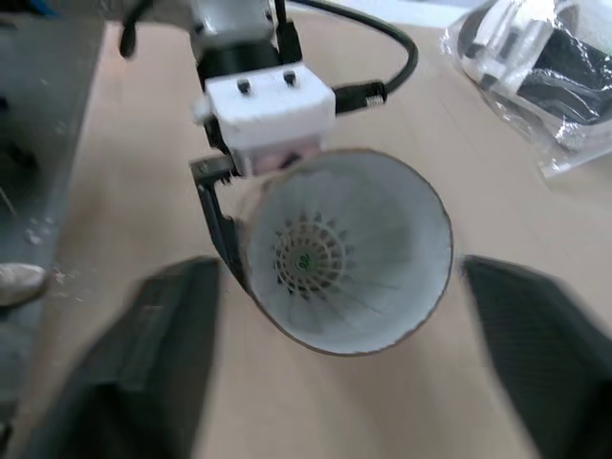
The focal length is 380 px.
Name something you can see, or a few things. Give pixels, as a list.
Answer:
- white shuttlecock [308, 255]
- tube [350, 253]

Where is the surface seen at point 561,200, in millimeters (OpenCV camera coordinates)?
(269, -34, 389)

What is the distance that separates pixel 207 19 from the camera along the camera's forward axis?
191mm

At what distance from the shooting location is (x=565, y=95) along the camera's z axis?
42.8 cm

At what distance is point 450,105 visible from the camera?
0.477m

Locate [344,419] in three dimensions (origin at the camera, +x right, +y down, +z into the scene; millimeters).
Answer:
(21, 107, 211)

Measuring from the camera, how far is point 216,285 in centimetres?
9.5

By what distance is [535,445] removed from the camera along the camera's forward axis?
0.072 metres

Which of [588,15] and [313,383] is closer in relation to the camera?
[313,383]

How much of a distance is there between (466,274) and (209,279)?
0.069 metres

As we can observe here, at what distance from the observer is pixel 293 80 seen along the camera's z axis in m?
0.159

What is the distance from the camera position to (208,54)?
0.652ft

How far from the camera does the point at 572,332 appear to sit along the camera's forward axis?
0.063m

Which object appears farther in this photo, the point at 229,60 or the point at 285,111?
the point at 229,60

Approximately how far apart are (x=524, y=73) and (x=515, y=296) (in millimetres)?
500

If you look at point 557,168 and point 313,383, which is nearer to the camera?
point 313,383

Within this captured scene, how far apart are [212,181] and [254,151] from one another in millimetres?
63

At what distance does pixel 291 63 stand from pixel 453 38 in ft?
1.631
